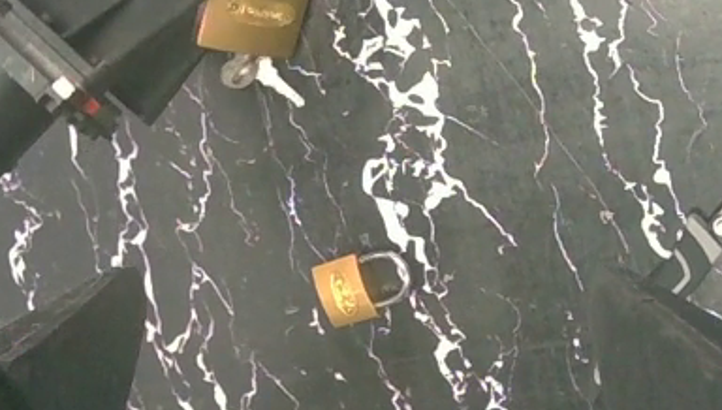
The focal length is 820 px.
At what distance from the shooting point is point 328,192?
457 millimetres

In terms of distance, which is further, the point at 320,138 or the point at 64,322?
the point at 320,138

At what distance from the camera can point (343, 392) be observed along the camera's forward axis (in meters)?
0.481

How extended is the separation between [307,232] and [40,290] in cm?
24.9

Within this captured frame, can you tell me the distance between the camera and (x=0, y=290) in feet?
2.063

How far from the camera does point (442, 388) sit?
1.464 ft

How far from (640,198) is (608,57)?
66 mm

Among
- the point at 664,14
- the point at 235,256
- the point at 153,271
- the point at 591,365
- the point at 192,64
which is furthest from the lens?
the point at 153,271

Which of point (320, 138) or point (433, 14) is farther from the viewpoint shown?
point (320, 138)

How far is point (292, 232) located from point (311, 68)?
0.314 ft

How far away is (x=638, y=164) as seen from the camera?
368 mm

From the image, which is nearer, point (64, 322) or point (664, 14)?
point (64, 322)

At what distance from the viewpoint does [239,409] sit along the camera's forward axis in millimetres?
527

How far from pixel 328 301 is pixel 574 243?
143 millimetres

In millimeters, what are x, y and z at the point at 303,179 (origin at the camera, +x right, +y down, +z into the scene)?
(-32, -15, 463)

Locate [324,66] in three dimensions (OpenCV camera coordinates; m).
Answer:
(-0.020, -0.075, 0.441)

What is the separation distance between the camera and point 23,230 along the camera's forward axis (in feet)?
1.968

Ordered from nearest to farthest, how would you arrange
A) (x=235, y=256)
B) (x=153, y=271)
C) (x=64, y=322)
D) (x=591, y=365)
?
(x=64, y=322), (x=591, y=365), (x=235, y=256), (x=153, y=271)

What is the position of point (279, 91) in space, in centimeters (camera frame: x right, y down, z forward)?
(-4.6, -6.4, 45.9)

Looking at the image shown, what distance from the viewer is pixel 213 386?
0.535 m

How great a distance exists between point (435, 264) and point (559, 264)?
0.222ft

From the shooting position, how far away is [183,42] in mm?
409

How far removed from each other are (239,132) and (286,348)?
0.436 ft
